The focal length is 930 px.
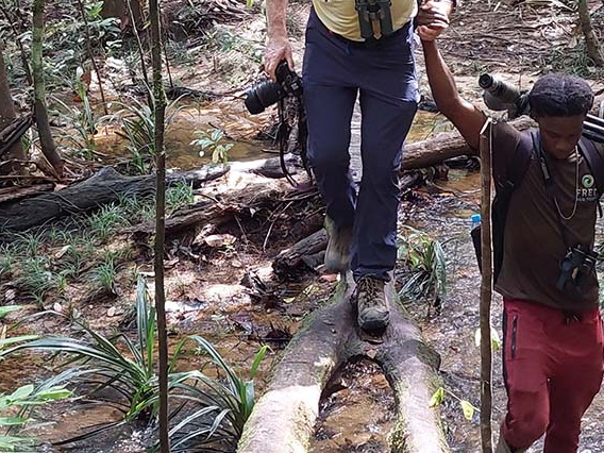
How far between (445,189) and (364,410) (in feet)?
8.93

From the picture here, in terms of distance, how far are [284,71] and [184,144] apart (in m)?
3.72

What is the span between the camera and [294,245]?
6.17 metres

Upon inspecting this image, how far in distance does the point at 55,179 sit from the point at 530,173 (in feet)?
14.1

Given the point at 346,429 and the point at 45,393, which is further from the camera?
the point at 346,429

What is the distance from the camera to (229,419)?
4269 millimetres

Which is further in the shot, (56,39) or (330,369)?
(56,39)

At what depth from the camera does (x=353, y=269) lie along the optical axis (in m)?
4.34

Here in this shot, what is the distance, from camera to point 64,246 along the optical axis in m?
6.16

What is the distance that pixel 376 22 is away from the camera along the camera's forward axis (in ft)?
13.5

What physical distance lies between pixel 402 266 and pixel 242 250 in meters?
1.07

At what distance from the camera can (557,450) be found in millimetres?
3583

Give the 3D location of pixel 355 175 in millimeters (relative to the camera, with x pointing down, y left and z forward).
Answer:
(-294, -310, 5383)

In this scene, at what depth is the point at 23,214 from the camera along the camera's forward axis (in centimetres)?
636

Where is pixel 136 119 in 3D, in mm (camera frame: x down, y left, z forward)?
(-888, 1373, 7661)

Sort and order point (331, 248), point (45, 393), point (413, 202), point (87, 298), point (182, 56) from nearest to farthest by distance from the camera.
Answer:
point (45, 393) → point (331, 248) → point (87, 298) → point (413, 202) → point (182, 56)

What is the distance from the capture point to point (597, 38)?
9.83 metres

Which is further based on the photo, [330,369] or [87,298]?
[87,298]

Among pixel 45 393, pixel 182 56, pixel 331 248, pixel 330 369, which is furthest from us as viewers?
pixel 182 56

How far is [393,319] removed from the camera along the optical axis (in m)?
4.29

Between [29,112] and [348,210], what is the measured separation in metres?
3.26

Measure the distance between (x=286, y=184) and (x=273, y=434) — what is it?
11.0ft

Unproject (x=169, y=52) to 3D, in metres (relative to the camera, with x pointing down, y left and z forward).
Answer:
(-1.95, 1.48, 10.29)
